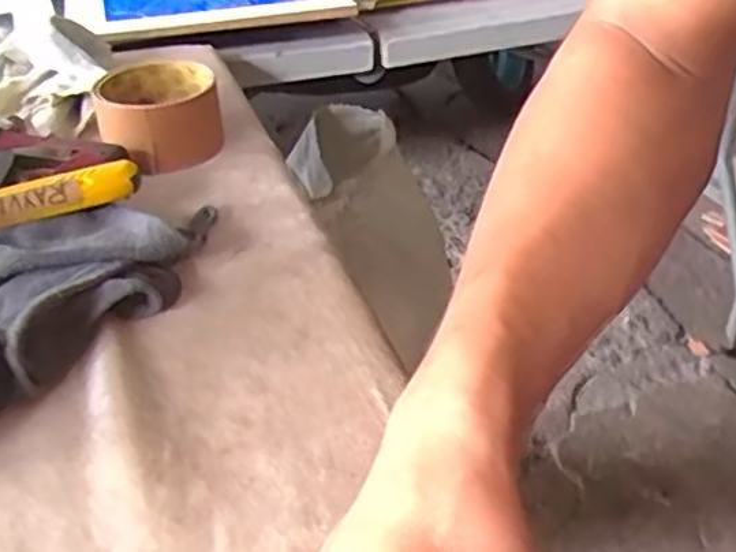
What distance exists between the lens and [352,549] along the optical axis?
0.195 m

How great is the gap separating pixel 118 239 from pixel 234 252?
0.069 meters

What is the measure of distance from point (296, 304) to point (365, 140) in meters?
0.541

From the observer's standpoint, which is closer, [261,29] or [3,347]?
[3,347]

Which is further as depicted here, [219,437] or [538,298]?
[219,437]

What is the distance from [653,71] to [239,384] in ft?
0.728

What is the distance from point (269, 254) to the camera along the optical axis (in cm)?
45.1

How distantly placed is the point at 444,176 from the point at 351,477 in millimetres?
1964

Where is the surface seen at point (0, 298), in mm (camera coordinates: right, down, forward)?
(-180, 11, 376)

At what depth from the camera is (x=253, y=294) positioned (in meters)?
0.421

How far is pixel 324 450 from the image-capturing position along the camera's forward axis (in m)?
0.332

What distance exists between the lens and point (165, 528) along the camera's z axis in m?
0.296

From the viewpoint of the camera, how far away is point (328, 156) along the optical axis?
0.930m

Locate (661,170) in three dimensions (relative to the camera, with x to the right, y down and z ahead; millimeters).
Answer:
(112, -40, 303)

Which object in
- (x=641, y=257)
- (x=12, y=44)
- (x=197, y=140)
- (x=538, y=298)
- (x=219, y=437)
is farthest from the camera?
(x=12, y=44)

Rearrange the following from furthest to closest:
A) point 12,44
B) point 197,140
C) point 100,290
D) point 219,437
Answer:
point 12,44 → point 197,140 → point 100,290 → point 219,437

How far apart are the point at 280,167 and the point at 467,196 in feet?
5.404

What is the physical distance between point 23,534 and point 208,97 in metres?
0.331

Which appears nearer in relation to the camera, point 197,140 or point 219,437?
point 219,437

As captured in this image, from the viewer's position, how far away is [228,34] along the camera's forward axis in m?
0.779

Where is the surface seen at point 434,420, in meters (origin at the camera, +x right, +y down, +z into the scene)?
(0.019, 0.040, 0.219)

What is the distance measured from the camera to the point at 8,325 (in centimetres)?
35.3

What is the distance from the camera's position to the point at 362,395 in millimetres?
360
